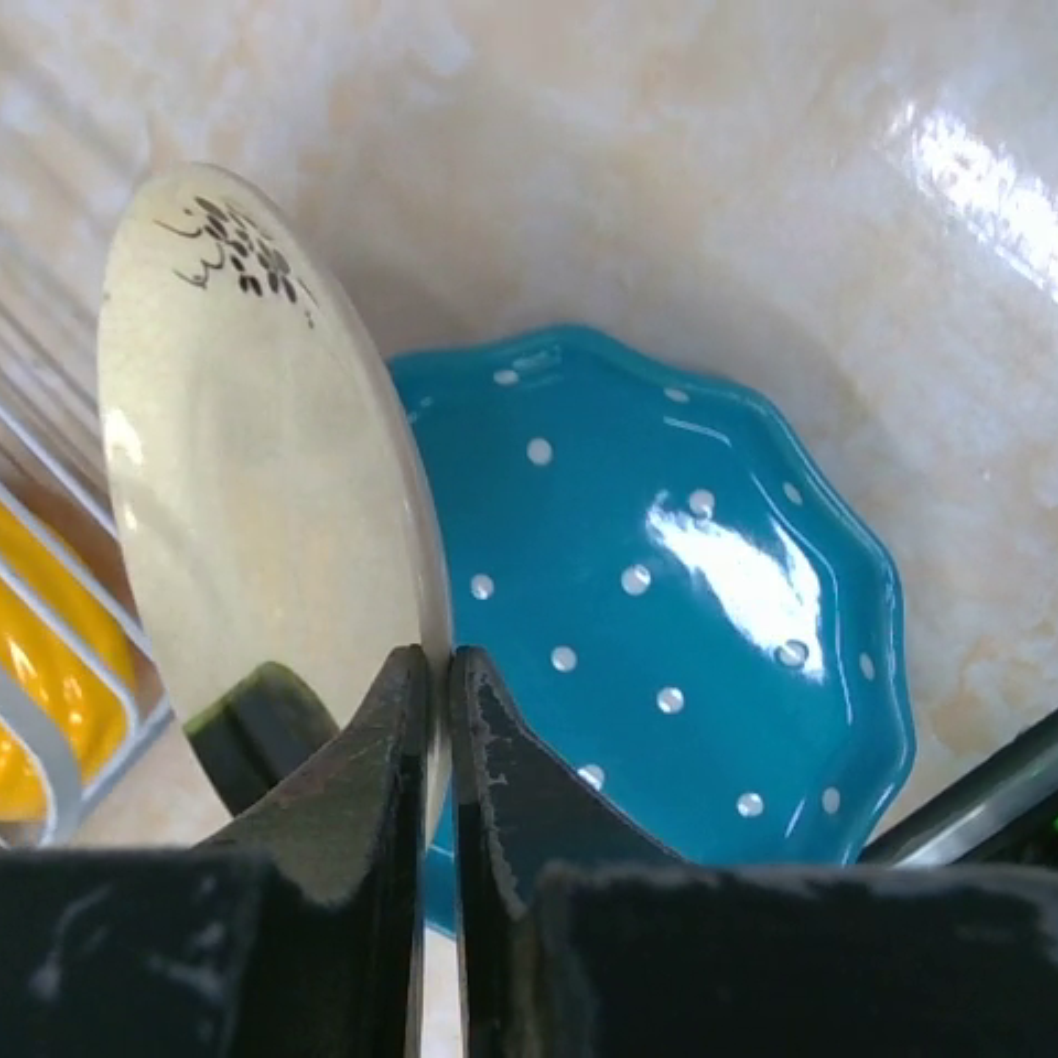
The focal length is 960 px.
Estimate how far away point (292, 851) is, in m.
0.074
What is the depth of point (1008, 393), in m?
0.238
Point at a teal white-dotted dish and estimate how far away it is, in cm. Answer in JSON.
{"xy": [682, 596], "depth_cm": 26.8}
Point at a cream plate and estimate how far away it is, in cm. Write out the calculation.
Location: (252, 463)
Opposite edges: (185, 163), (317, 693)
Size in pixels = √((317 − 185)² + (693 − 163)²) = 546 px
Physical size ≈ 10.9 cm
Depth = focal length × physical size / size in pixels = 960 × 10.9 / 546 = 19.2 cm
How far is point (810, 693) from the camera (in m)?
0.262
